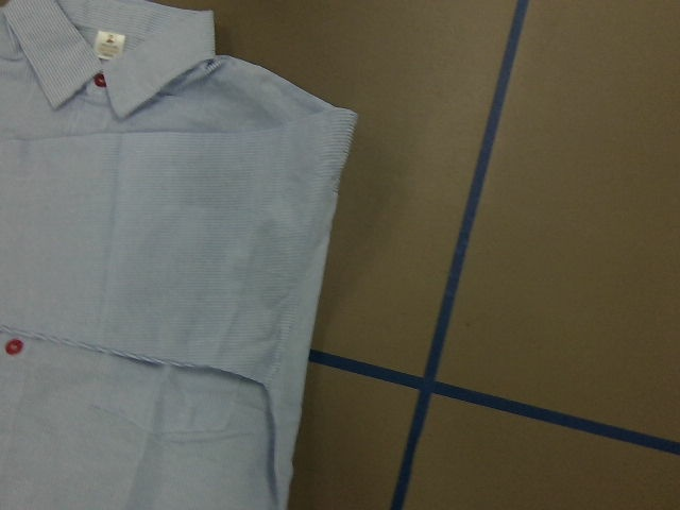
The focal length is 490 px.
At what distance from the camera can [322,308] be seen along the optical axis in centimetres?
41.1

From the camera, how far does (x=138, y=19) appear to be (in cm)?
43.8

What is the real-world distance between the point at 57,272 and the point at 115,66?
183 mm

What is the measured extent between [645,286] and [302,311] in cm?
29.3

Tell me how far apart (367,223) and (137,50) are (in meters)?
0.251

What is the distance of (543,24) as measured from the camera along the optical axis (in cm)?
44.7

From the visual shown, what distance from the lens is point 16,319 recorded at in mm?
395

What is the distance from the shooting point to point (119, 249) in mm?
409

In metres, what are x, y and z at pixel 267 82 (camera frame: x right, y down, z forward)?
(-0.065, -0.151, 0.433)

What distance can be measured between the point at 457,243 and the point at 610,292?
0.137m

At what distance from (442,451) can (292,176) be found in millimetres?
255

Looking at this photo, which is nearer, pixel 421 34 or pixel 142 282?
pixel 142 282

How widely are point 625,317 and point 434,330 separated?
0.537ft

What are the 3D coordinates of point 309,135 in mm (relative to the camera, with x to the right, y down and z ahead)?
(-26, -96, 398)

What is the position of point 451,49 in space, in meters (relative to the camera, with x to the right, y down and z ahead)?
(0.099, -0.184, 0.442)

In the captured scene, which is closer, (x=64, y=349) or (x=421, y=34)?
(x=64, y=349)

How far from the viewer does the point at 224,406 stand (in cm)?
39.7

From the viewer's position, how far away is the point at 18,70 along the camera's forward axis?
42.8 centimetres

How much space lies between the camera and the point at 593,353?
1.350 feet

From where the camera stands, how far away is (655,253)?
16.66 inches

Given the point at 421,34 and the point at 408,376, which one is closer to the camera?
the point at 408,376
